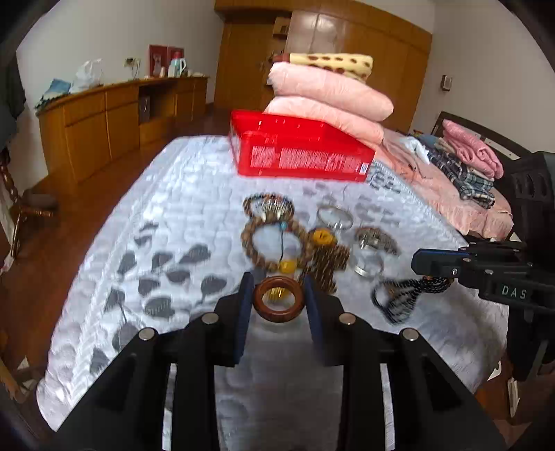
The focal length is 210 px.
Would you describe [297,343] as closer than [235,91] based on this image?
Yes

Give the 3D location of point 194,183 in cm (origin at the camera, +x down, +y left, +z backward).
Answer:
(-6.1, 11.7, -27.6)

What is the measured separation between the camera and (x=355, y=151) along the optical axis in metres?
0.332

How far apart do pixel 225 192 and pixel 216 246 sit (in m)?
0.102

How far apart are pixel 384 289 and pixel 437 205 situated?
0.997 m

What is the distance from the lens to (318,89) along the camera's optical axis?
2.774 feet

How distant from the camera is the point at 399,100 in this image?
2.615m

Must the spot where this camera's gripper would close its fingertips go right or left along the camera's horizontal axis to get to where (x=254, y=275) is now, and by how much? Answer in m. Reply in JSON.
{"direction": "left", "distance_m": 0.020}

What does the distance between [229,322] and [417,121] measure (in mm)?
3802

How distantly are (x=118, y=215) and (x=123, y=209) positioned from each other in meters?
0.012

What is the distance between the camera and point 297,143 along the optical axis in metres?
0.296

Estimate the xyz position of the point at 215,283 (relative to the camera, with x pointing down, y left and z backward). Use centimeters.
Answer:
(4.5, 5.1, -16.1)

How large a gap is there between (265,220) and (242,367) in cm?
14.4

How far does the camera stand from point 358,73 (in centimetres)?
84.3

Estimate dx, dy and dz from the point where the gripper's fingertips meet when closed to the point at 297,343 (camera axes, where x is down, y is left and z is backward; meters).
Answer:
(0.046, -0.013, -0.003)

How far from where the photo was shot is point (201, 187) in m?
0.272

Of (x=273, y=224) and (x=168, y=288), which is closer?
(x=168, y=288)

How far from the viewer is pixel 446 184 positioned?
83.4cm

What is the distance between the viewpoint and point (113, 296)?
125 millimetres

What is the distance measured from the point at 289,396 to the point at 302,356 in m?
0.030

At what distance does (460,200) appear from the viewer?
0.824 m

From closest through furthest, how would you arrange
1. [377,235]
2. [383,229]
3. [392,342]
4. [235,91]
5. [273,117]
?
[392,342], [377,235], [383,229], [273,117], [235,91]

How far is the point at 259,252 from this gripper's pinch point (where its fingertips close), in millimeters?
69

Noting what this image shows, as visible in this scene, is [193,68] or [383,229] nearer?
[383,229]

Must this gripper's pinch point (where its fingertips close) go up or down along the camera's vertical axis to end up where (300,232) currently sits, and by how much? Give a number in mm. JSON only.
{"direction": "up", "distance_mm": 30}

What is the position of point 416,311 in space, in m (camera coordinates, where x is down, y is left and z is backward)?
(0.081, -0.134, -0.165)

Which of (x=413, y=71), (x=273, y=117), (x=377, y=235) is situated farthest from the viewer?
(x=413, y=71)
